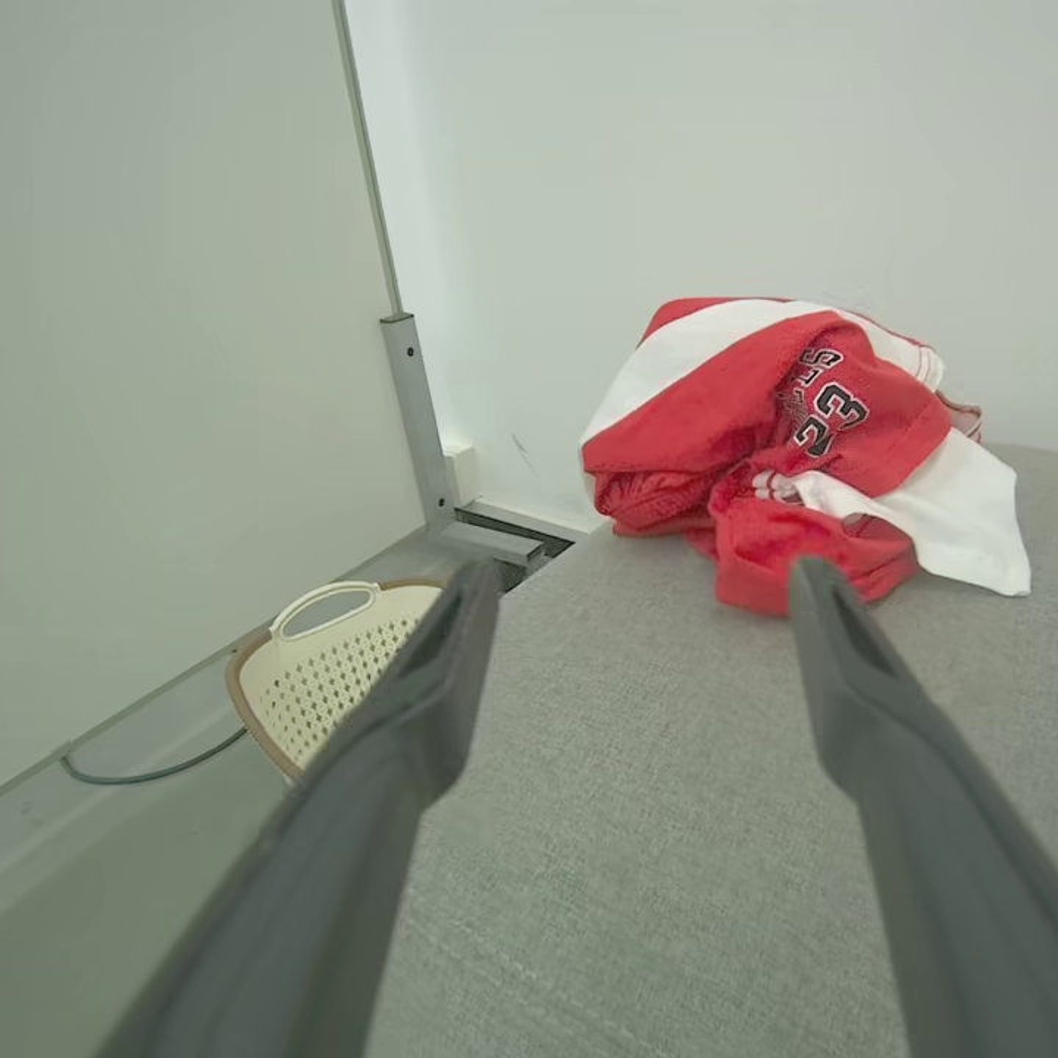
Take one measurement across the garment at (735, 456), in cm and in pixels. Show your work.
Actual size ≈ 21.8 cm
Endpoints: (584, 469), (977, 436)
Size in pixels = √((977 − 584)² + (469 − 436)²) = 394 px
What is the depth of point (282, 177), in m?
0.772
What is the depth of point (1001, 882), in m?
0.063
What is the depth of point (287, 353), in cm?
81.7
